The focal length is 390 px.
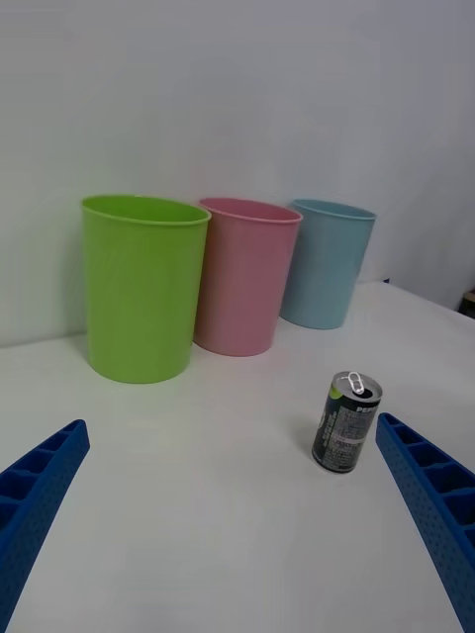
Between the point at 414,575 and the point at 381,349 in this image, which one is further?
the point at 381,349

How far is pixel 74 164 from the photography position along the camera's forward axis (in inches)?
19.45

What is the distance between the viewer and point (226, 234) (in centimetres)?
51.9

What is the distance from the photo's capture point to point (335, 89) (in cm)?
68.3

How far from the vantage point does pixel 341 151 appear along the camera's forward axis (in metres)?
0.760

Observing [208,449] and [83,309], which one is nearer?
[208,449]

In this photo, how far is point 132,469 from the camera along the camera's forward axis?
15.03 inches

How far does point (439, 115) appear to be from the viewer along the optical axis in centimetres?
89.9

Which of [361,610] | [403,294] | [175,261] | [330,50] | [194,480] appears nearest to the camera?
[361,610]

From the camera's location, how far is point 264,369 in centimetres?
57.9

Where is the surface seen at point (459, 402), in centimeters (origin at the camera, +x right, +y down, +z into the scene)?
(32.3, 12.1, 55.8)

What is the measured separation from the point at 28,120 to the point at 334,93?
20.13 inches

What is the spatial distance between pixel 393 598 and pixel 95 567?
23.5cm

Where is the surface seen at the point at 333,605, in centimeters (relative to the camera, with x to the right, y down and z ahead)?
(7.5, 22.0, 29.5)

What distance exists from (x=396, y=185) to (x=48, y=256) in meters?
0.775

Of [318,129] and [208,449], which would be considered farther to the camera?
[318,129]

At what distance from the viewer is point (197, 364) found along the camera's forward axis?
22.45 inches

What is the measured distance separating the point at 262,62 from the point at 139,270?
0.392 metres

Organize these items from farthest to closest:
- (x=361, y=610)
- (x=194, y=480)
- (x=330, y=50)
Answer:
(x=330, y=50) > (x=194, y=480) > (x=361, y=610)

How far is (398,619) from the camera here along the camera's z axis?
0.293 metres

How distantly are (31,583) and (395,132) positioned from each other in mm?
950

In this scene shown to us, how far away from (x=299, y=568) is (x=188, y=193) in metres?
0.509

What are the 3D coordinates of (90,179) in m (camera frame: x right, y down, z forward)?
(-0.193, -0.184, 0.513)
